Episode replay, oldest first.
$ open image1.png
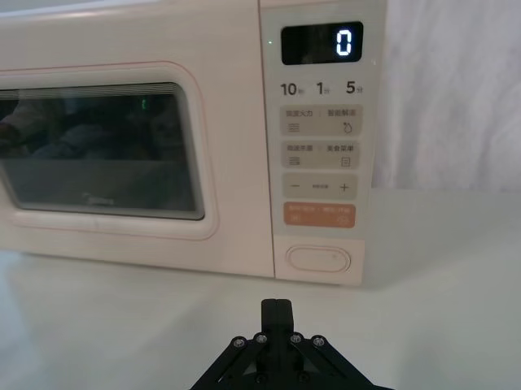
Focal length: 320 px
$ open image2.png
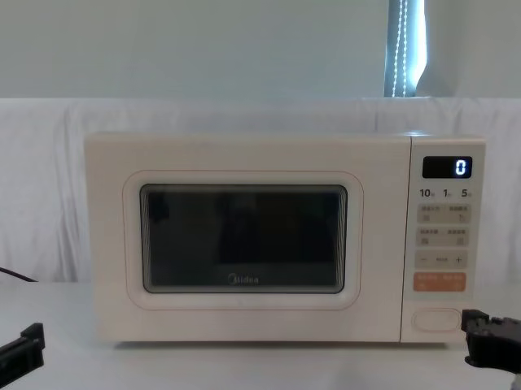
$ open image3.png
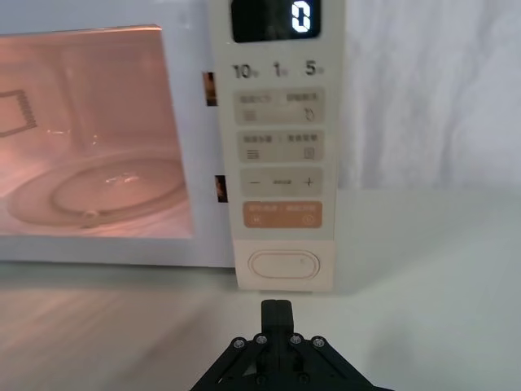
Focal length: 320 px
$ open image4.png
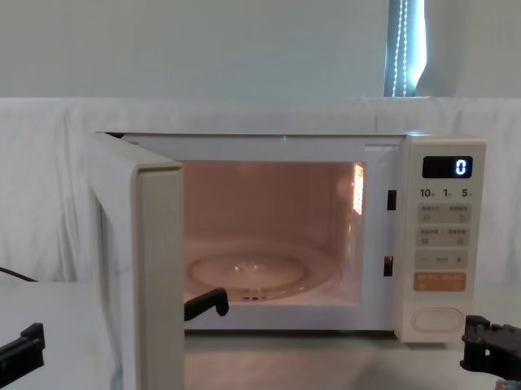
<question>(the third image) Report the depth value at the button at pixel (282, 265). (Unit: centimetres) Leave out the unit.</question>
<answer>27.2</answer>
